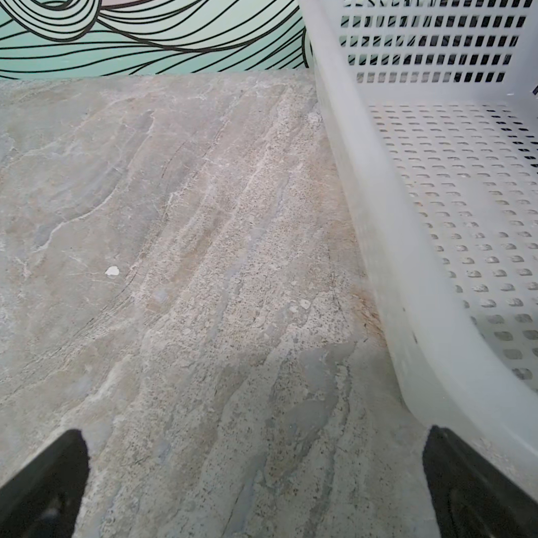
the white basket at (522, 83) horizontal offset from tool tip - right by 10 in
camera range to the white basket - 13 in
Fingers up or down in cam image for the white basket - up
